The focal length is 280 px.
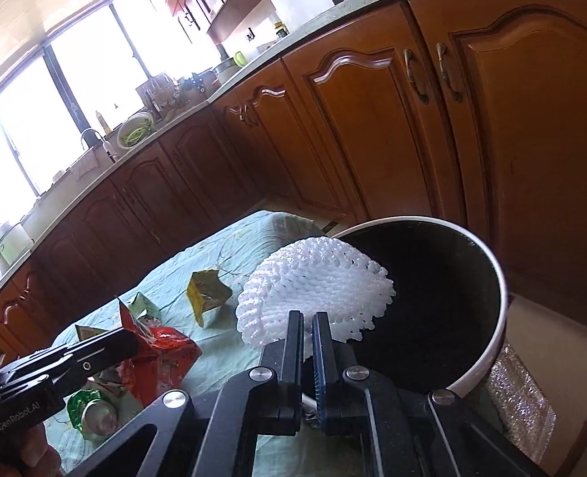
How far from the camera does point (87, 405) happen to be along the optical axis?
0.230 meters

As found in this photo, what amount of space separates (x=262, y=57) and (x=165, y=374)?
88.5cm

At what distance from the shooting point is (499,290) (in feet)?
0.523

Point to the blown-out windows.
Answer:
(39, 126)

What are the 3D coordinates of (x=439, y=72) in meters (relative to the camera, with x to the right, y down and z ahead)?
(0.255, -0.300, 0.385)

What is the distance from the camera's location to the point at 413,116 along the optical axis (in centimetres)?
51.0

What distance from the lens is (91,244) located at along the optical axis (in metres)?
1.333

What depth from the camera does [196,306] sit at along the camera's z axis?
1.046 ft

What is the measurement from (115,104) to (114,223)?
1048mm

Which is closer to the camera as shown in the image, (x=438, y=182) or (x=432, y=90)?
(x=432, y=90)

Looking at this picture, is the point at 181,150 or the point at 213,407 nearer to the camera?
the point at 213,407

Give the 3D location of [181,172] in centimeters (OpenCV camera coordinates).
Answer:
(-65.1, -38.1, 150.0)

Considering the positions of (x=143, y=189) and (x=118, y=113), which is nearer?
(x=143, y=189)

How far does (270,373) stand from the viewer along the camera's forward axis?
79 millimetres

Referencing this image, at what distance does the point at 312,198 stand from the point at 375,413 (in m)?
1.176

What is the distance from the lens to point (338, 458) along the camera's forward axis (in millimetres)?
162

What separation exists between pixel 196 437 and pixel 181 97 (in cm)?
205.9

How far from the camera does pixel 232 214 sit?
5.655ft
